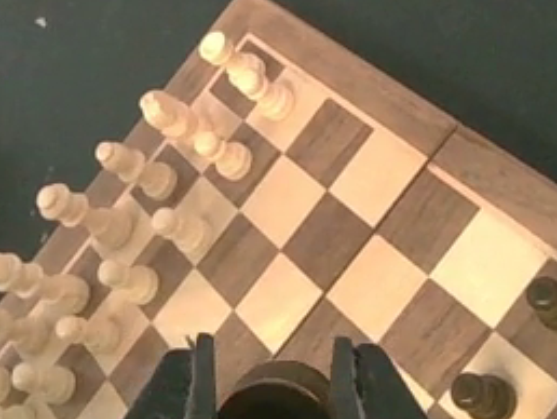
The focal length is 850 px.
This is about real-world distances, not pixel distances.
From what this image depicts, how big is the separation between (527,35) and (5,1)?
1.215 feet

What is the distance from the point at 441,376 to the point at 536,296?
0.164 ft

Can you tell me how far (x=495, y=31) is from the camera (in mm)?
352

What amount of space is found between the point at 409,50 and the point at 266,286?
0.122 metres

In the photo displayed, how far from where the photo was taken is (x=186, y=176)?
384 mm

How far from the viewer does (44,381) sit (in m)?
0.367

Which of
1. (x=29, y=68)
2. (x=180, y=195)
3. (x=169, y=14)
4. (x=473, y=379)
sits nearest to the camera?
(x=473, y=379)

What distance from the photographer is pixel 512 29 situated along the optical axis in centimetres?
34.7

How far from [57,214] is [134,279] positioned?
0.043 m

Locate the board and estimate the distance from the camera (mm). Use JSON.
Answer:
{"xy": [469, 227], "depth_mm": 304}

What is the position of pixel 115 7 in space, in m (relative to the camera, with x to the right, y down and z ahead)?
(-0.098, -0.121, 0.492)

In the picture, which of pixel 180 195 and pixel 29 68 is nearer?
pixel 180 195

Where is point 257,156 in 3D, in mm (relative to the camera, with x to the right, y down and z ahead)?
(-9, -23, 366)

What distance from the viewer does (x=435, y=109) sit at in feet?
1.072

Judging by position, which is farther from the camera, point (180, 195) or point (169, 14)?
point (169, 14)

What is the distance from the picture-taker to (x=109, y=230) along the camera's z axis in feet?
1.258

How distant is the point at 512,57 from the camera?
1.127 feet

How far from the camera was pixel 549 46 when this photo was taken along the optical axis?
1.104 feet
